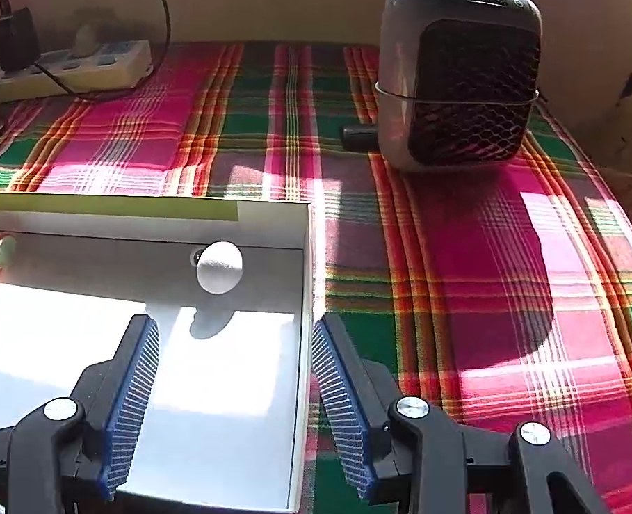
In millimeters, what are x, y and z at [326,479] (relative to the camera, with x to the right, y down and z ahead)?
(8, 92, 161)

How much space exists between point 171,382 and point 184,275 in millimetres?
63

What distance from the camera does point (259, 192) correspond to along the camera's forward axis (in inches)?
10.76

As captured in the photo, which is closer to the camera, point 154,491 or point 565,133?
point 154,491

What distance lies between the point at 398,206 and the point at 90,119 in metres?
0.270

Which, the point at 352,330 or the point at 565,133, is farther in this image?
the point at 565,133

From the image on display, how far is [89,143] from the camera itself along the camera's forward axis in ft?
0.994

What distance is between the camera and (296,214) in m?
0.221

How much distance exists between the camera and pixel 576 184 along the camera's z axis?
0.313 meters

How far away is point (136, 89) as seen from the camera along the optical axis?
0.365m

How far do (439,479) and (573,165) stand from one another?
362mm

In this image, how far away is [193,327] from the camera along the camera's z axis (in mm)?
202

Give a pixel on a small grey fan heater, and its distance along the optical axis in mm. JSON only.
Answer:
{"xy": [461, 67], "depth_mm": 232}

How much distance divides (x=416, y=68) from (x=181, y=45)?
1.107 ft

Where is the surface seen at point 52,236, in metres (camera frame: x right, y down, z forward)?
(-0.163, -0.010, 0.230)

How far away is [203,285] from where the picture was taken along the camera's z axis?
207 mm

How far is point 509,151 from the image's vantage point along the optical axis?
281mm

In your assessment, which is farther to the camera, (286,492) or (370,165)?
(370,165)
